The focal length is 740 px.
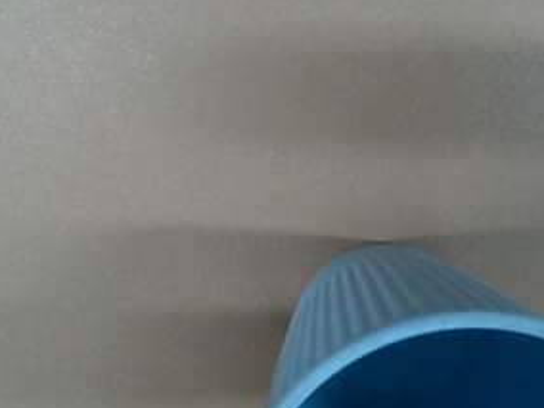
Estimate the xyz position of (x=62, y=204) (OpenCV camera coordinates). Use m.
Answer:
(-0.063, 0.000, 0.222)

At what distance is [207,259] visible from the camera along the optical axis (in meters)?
0.227

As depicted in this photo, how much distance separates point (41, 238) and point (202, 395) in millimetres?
70

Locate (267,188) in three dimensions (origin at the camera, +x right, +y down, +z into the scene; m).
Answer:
(-0.001, -0.005, 0.223)

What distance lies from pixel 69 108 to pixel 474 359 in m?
0.139

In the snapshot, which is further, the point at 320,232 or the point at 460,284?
the point at 320,232

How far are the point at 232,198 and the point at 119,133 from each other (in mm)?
38

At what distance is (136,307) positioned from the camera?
229 mm

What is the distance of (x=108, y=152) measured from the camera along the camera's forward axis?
0.721ft

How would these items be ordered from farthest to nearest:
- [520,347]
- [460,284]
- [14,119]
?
[14,119]
[520,347]
[460,284]

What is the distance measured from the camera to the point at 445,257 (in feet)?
0.746

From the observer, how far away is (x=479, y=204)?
225 mm

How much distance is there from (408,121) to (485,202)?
0.034 meters

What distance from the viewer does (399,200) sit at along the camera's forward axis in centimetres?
22.4

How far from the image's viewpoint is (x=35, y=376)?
233 mm

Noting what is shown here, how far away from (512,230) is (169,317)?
0.109 meters

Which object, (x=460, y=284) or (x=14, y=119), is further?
(x=14, y=119)

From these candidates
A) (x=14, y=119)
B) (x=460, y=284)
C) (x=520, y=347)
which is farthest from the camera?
(x=14, y=119)

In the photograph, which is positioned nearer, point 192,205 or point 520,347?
point 520,347

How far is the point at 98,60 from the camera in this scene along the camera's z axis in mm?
215

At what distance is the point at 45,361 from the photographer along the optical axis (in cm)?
23.2

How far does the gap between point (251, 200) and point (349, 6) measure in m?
0.063

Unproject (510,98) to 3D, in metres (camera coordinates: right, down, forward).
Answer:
(0.071, -0.031, 0.219)
